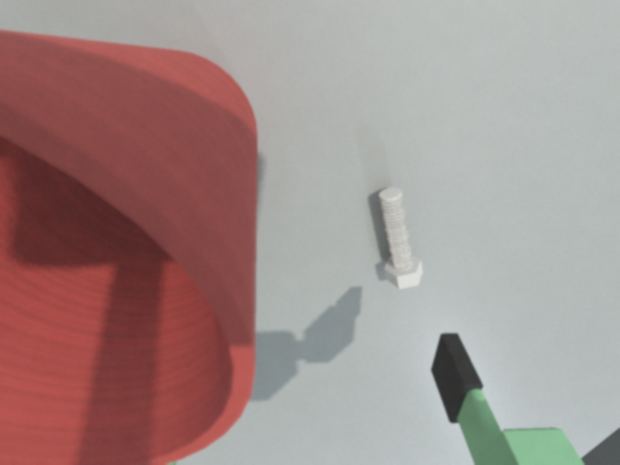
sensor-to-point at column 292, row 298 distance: 18.2 cm.
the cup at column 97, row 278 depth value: 9.5 cm.
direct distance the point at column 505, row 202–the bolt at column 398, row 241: 5.3 cm.
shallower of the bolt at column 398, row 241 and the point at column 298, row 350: The bolt at column 398, row 241.
